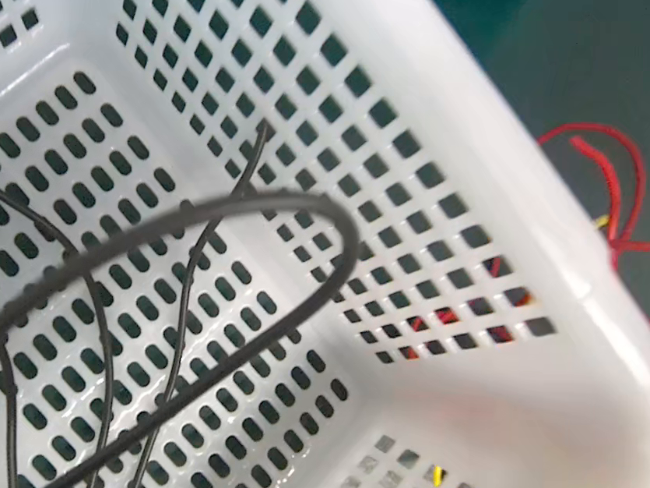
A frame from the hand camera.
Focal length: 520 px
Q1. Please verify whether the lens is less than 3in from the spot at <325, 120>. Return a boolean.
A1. False

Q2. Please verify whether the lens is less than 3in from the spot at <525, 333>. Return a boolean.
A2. False

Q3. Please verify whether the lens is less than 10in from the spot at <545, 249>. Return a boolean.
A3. True

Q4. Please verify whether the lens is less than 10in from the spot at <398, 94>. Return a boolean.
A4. True

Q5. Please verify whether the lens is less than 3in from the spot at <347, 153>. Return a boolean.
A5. False

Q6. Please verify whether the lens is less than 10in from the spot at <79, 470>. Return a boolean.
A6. True

